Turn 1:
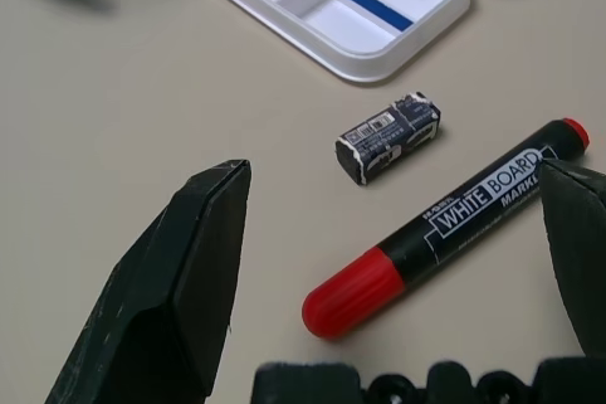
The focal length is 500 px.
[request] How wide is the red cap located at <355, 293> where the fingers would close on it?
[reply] about 1.6 centimetres
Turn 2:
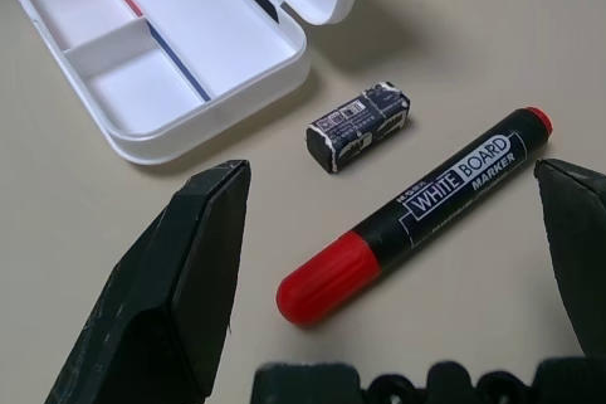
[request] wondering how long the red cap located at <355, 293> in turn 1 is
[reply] about 3.3 centimetres
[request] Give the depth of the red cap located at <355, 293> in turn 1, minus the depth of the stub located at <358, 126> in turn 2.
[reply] -3.4 centimetres
